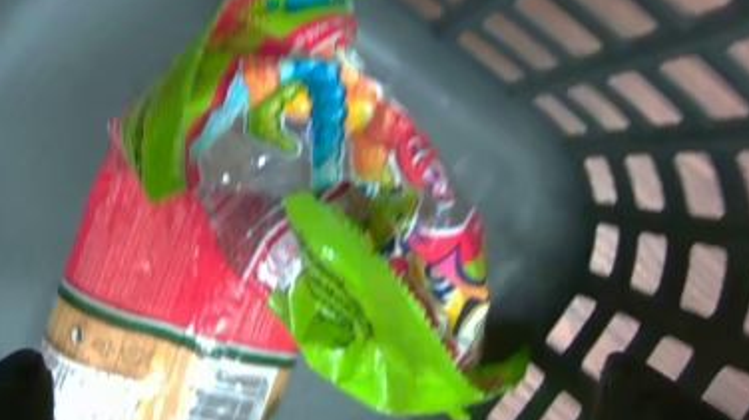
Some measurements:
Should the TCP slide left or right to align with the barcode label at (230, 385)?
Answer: left
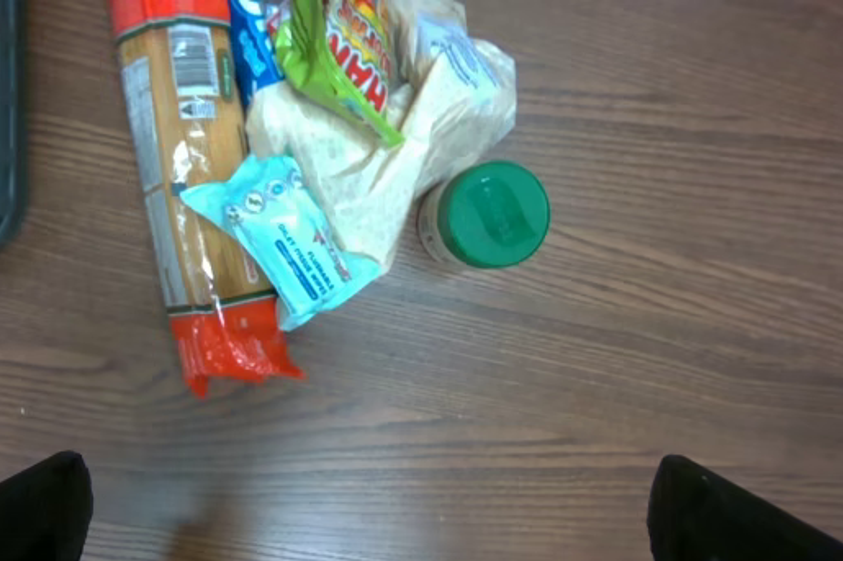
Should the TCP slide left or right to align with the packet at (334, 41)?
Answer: left
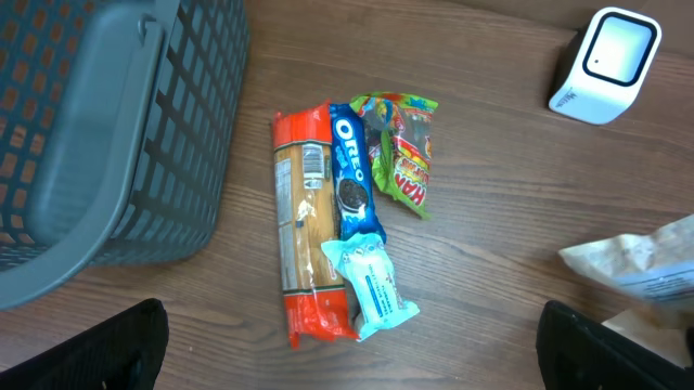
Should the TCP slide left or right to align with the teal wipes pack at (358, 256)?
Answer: right
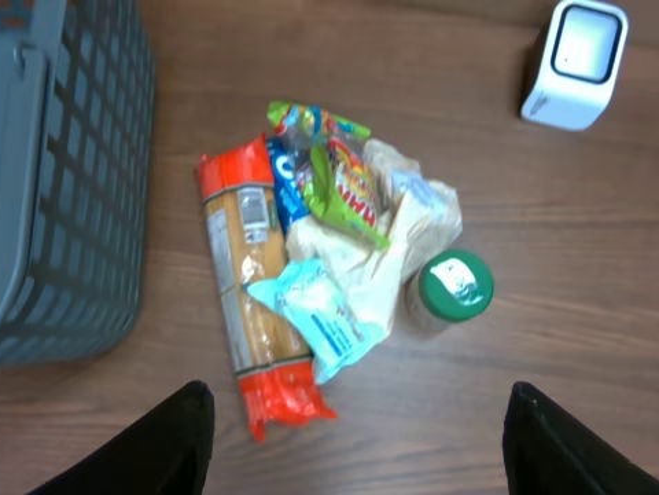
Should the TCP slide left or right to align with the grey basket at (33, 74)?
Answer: left
